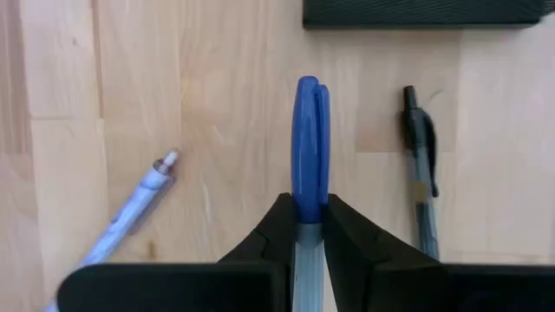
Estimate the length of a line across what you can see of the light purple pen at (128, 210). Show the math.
Physical size ≈ 1.1 cm
Opposite edges: (122, 206), (139, 218)
Apparent size = sqrt((139 - 122)^2 + (218 - 206)^2) = 21 px
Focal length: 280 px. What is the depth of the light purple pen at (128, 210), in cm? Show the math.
Distance = focal length * physical size / apparent size = 280 * 1.1 / 21 = 14.7 cm
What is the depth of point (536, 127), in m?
0.135
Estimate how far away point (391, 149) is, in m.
0.144
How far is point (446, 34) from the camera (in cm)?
13.5
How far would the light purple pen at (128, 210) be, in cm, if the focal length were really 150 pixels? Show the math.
Distance = focal length * physical size / apparent size = 150 * 1.1 / 21 = 7.9 cm
